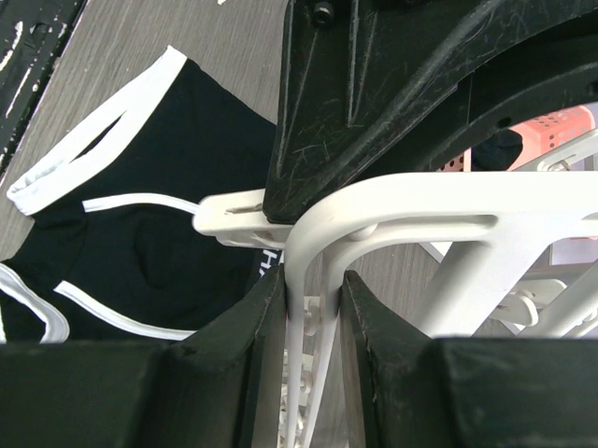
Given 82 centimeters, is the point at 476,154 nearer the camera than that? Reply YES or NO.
YES
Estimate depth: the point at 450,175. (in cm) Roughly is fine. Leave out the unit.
10
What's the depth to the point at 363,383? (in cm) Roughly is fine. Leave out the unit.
8
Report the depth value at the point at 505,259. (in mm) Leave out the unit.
121
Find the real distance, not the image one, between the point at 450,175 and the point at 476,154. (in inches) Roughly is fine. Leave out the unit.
18
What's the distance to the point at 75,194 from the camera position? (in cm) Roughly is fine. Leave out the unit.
32
